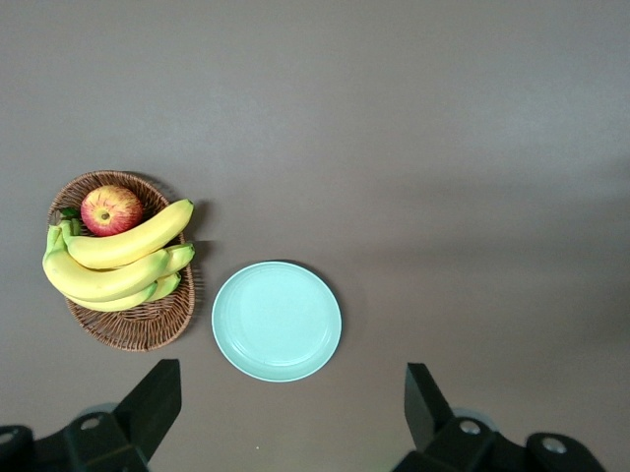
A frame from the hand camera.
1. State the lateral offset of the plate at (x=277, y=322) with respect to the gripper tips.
Left 5.5 centimetres
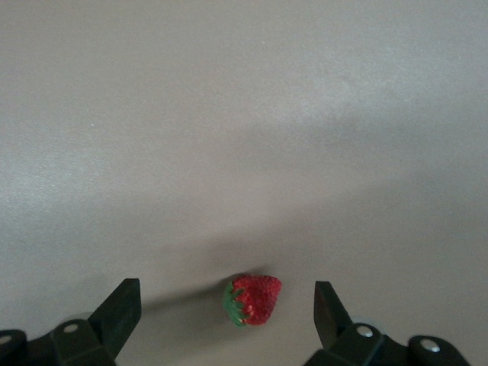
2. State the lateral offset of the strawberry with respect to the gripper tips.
Right 1.5 centimetres
